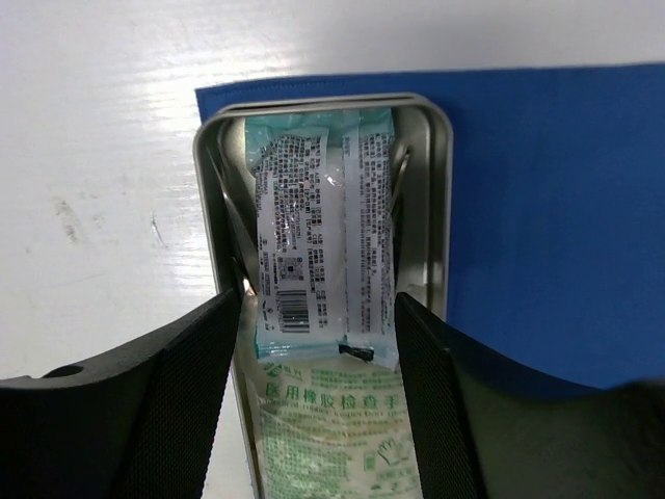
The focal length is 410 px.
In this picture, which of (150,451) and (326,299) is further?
(326,299)

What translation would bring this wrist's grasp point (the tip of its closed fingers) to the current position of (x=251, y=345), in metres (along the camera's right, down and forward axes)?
(-0.029, 0.023, 0.029)

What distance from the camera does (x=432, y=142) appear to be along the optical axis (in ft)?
0.529

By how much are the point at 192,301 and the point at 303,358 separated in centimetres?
6.2

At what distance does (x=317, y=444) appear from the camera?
0.176 metres

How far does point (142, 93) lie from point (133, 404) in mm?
132

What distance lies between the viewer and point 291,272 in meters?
0.152

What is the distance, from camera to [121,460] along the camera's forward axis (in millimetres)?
69

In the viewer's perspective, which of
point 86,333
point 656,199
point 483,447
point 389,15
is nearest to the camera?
point 483,447

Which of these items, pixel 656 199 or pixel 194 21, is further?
pixel 656 199

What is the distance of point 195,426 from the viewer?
106mm

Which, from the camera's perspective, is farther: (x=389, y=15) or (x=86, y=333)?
(x=86, y=333)

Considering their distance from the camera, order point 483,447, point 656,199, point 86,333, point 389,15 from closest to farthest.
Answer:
1. point 483,447
2. point 389,15
3. point 656,199
4. point 86,333

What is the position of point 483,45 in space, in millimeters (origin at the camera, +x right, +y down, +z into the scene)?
(57, -78, 151)

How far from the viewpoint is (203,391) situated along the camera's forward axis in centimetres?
11.1

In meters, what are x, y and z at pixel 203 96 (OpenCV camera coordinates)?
(-0.050, -0.062, 0.160)

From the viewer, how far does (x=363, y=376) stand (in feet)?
0.555

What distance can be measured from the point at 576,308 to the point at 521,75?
10.9cm

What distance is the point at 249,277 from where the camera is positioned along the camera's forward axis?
180 mm

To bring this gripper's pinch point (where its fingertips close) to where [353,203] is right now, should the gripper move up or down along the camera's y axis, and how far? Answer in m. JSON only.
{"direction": "up", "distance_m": 0.035}

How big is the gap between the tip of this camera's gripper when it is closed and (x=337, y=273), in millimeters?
13

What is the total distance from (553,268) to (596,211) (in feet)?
0.098

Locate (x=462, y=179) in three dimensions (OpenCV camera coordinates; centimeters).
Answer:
(5.5, -3.0, 16.9)

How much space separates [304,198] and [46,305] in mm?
147

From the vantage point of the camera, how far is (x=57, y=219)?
179 mm

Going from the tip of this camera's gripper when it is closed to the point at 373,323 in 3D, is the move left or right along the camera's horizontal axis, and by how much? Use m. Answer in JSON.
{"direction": "right", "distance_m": 0.023}

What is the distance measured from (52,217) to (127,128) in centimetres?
5.6
